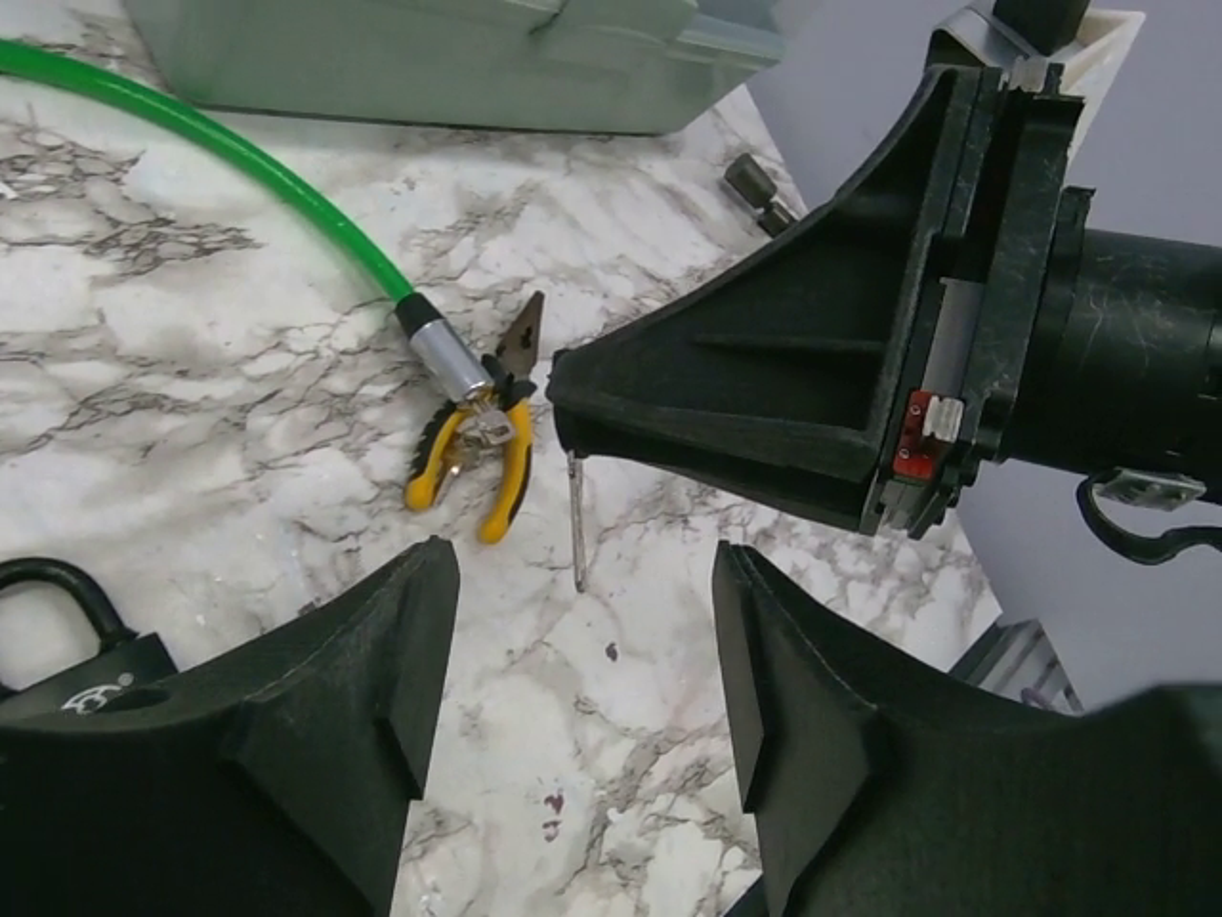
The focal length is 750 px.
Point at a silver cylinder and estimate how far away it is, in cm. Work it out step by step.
Position in the image: (443, 352)
Opposite edges: (423, 326), (474, 393)
Apparent size = sqrt((474 - 423)^2 + (393 - 326)^2) = 84 px
Physical size: about 4.0 cm
Distance = focal length * physical size / apparent size = 750 * 4.0 / 84 = 35.7 cm
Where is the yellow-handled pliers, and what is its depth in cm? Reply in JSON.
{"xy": [447, 449], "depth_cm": 35.4}
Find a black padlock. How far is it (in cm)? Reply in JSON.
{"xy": [128, 660], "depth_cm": 23.0}
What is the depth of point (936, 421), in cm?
14.8
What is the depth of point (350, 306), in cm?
35.8
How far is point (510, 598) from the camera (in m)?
0.356
